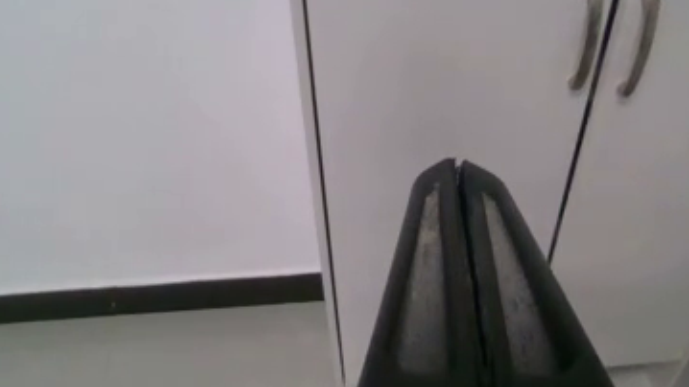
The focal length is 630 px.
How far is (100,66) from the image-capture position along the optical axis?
76.7 cm

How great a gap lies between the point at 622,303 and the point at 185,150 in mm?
575

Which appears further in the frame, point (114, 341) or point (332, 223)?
point (114, 341)

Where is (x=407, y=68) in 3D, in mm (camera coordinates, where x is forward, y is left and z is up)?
(476, -49, 95)

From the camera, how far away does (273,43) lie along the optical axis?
74.9 centimetres

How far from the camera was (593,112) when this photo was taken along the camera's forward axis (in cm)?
51.6

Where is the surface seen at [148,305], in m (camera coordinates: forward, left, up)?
(1.031, 0.305, -0.177)

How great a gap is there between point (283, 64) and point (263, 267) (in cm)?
36.1

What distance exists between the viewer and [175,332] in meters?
1.026

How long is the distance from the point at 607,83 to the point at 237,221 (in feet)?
1.914

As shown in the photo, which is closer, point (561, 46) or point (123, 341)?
point (561, 46)

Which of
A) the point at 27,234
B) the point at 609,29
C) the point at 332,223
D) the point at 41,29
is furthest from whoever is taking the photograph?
the point at 27,234

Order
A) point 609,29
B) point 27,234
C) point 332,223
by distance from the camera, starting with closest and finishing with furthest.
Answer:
point 609,29
point 332,223
point 27,234

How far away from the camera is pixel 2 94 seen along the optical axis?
0.788m

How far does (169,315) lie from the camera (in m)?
1.051

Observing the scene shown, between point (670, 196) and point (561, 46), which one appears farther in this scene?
point (670, 196)

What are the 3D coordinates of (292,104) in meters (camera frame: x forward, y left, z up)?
(0.803, 0.062, 0.112)

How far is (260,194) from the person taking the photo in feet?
2.958

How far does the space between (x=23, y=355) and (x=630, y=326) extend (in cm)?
88.4

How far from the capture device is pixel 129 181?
0.878 meters

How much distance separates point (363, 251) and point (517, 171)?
164mm

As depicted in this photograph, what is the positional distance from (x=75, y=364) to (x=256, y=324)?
0.272 m

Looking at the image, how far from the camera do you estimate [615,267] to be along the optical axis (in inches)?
25.88
